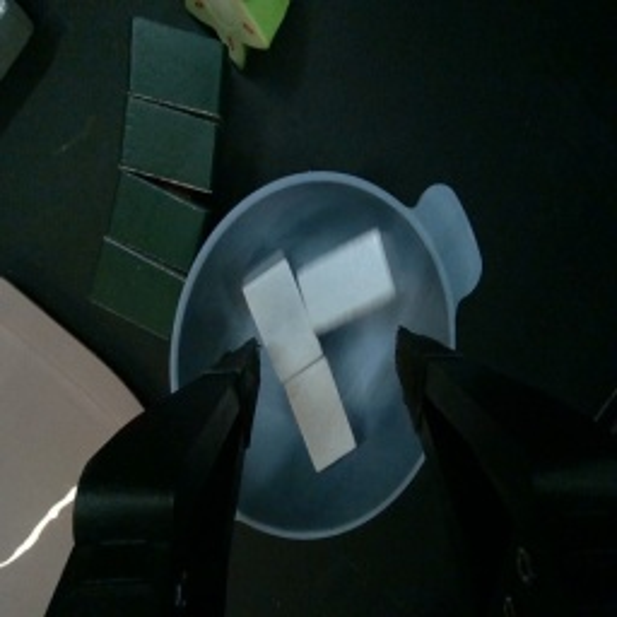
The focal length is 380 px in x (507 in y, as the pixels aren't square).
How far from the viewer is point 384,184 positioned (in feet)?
0.558

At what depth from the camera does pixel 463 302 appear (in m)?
0.185
